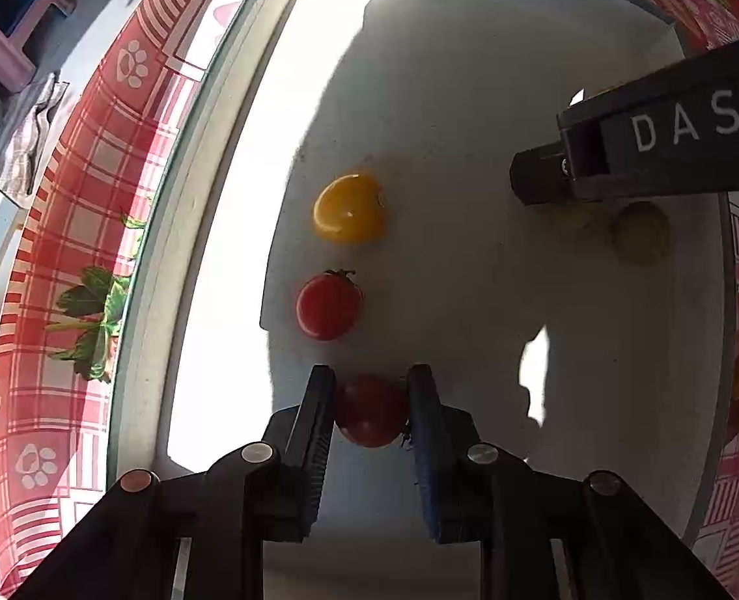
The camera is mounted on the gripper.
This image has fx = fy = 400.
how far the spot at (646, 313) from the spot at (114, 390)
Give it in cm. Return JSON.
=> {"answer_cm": 19.5}
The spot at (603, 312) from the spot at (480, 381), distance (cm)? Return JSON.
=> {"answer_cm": 5.8}
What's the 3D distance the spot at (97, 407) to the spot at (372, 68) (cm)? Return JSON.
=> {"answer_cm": 17.4}
